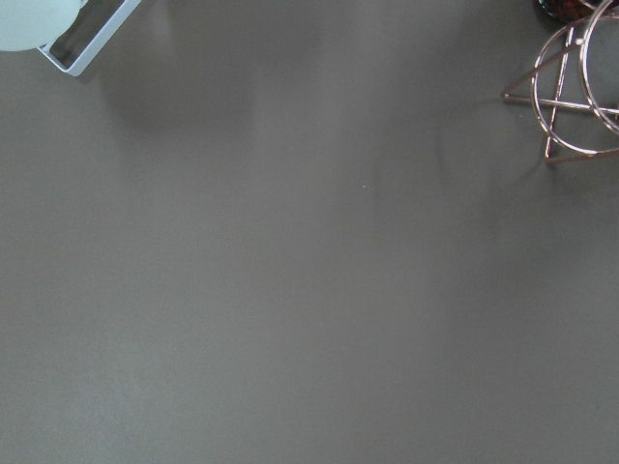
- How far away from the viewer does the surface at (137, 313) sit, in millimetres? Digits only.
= 377
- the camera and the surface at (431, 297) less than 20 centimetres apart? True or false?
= false
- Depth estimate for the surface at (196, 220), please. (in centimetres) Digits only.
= 36.8
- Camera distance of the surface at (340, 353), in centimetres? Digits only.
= 37.0
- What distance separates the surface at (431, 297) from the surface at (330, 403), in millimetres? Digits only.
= 122
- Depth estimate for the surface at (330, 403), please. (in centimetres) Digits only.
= 37.4
